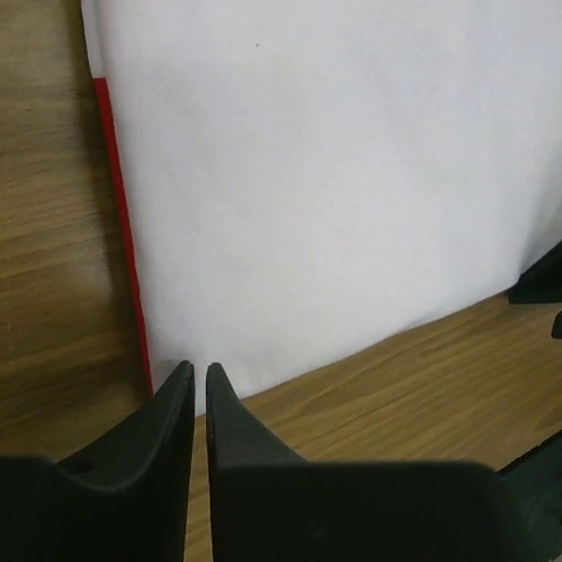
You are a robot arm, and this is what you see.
Operator: Fingertips to the thin red strip, what's the distance? Roughly is fine.
Robot: roughly 3 inches
Operator: Check the distance from my fingertips to the white cloth located at (350, 168). Roughly is fine.
Robot: roughly 4 inches
